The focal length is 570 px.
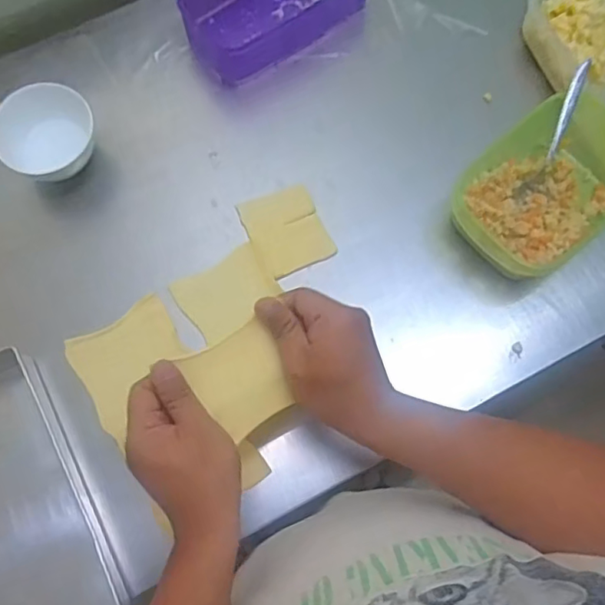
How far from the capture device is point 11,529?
510mm

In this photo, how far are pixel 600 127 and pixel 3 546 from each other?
72.0 cm

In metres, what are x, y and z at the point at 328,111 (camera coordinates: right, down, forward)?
(0.030, -0.208, 0.661)

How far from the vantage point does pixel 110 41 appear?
700 mm

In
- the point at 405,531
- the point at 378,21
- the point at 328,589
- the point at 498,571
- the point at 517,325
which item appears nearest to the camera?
the point at 498,571

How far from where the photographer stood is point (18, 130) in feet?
1.924

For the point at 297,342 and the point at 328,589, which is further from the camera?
the point at 297,342

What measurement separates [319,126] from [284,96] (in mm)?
54

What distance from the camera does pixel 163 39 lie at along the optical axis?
0.690 metres

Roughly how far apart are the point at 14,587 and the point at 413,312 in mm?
464

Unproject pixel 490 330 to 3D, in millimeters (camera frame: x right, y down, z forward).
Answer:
(194, 32, 587)

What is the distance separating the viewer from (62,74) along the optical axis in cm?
68.4

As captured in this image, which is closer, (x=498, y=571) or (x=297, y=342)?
(x=498, y=571)

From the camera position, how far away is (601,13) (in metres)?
0.676

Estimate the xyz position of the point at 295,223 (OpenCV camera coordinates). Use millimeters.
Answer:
(-7, -80, 616)

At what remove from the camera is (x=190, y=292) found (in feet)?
1.932

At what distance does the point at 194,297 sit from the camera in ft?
1.930

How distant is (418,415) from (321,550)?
0.394ft

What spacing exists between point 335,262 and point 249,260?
0.091 metres

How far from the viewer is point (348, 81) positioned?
2.200 feet

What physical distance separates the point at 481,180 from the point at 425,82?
14.7cm

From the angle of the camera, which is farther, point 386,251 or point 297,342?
point 386,251

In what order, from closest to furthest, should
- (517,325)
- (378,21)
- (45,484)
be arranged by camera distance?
1. (45,484)
2. (517,325)
3. (378,21)
